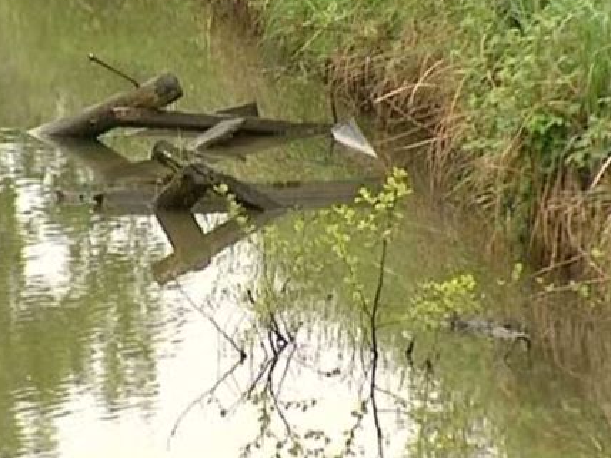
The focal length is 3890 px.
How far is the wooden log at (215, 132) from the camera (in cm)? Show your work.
Edge pixels: (187, 148), (245, 119)
Real size ~ 32.4 cm
Size in pixels = sqrt((245 - 187)**2 + (148 - 119)**2) = 65 px
Distance = focal length * real size / size in pixels = 3890 * 32.4 / 65 = 1939.0 cm
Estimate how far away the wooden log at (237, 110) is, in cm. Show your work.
Edge pixels: (214, 111), (259, 111)
Real size ~ 22.7 cm
Size in pixels = 259 - 214 = 45 px
Distance = focal length * real size / size in pixels = 3890 * 22.7 / 45 = 1962.3 cm
